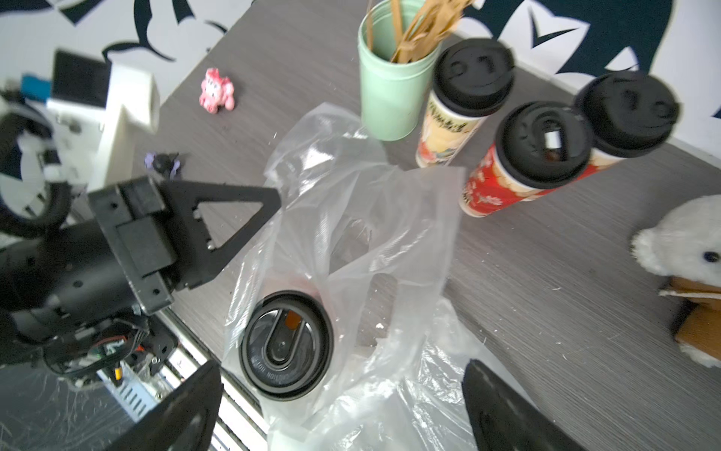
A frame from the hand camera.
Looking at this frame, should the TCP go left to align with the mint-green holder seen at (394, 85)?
Nope.
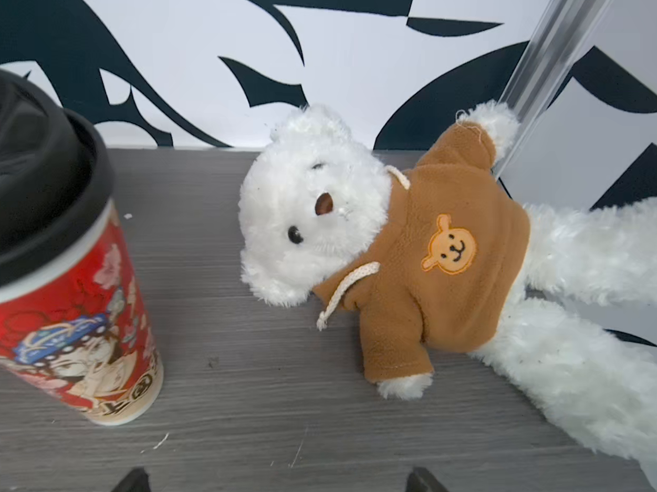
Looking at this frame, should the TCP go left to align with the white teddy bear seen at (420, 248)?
Nope.
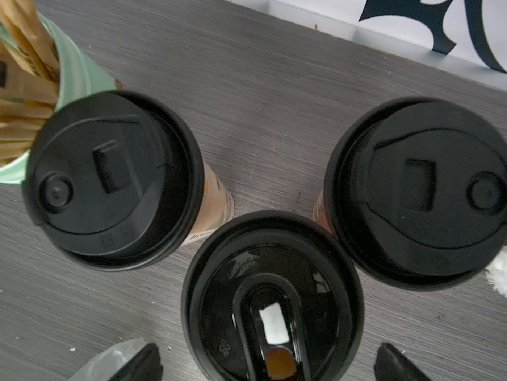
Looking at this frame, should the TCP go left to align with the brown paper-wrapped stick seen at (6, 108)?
Yep.
